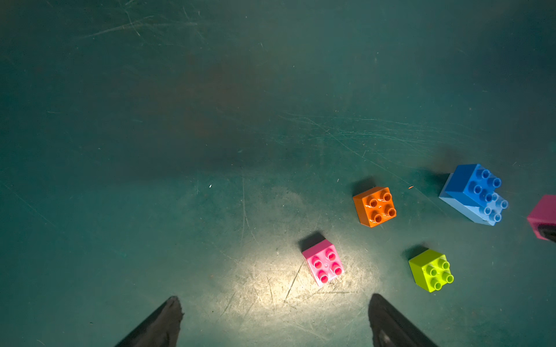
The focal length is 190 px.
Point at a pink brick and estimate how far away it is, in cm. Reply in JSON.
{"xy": [321, 256], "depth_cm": 19.5}
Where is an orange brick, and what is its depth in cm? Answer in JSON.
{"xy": [375, 208], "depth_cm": 20.1}
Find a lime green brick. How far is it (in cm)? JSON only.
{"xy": [429, 265], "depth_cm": 21.6}
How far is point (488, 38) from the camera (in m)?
0.23
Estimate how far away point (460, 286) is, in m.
0.24
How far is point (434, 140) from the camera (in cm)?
22.5
